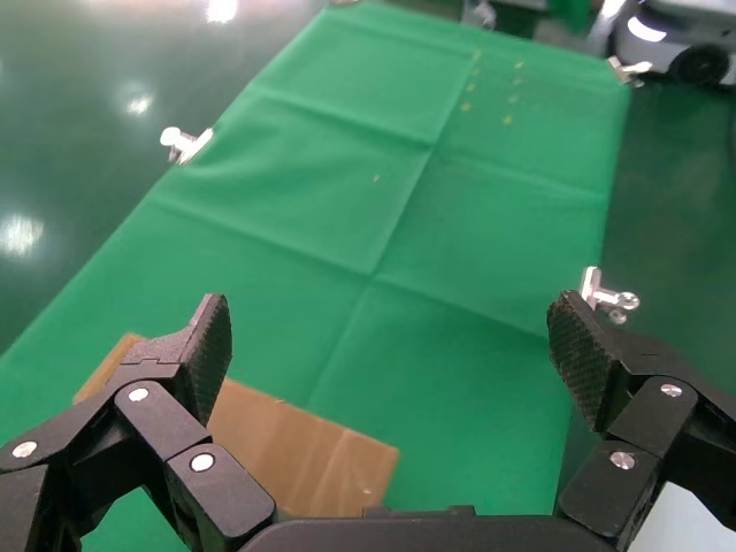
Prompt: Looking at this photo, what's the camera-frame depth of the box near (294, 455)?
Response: 26.5 centimetres

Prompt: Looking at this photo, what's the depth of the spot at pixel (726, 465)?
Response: 9.9 centimetres

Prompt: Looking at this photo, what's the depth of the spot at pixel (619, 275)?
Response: 70.3 centimetres

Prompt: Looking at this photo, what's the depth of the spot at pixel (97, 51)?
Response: 86.4 centimetres

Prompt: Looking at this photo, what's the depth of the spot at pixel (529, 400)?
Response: 57.0 centimetres

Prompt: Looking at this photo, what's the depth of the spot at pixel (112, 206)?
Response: 67.9 centimetres

